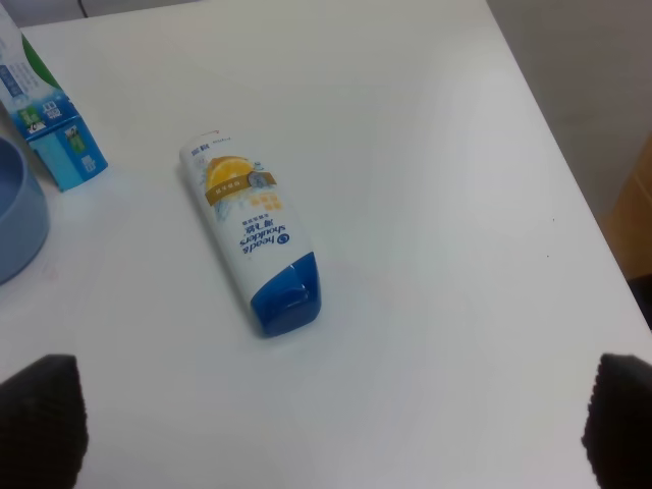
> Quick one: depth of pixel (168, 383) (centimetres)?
About 38.9cm.
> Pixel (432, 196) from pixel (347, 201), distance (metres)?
About 0.064m.
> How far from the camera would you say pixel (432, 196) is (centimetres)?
About 46.8cm.
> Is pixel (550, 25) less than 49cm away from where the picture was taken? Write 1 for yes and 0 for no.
0
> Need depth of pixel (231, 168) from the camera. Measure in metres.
About 0.442m.
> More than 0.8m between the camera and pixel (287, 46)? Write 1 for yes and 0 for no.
0
